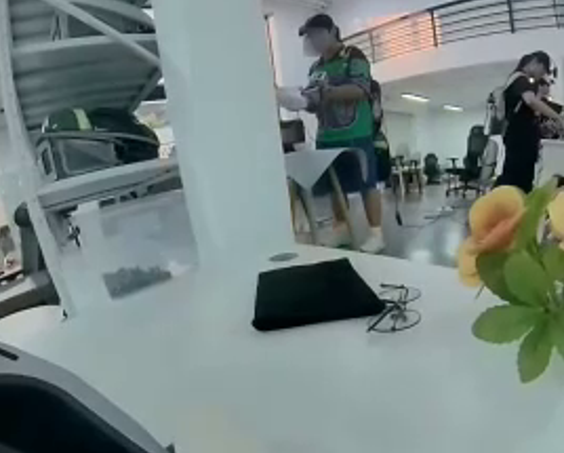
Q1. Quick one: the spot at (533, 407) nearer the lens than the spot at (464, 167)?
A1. yes

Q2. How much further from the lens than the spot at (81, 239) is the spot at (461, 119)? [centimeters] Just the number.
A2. 431.3

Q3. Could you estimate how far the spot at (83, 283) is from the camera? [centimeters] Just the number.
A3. 96.5

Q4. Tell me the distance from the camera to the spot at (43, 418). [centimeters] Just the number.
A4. 10.3

